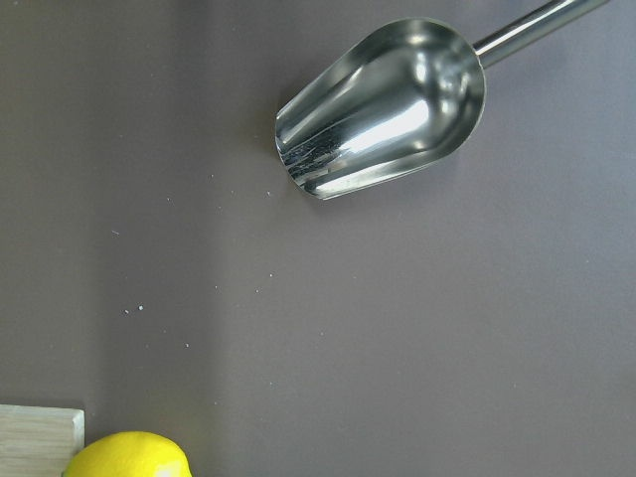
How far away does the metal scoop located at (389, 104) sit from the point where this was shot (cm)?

32.3

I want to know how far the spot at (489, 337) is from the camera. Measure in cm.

37.2

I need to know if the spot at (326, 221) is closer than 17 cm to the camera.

no

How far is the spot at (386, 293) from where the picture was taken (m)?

0.363

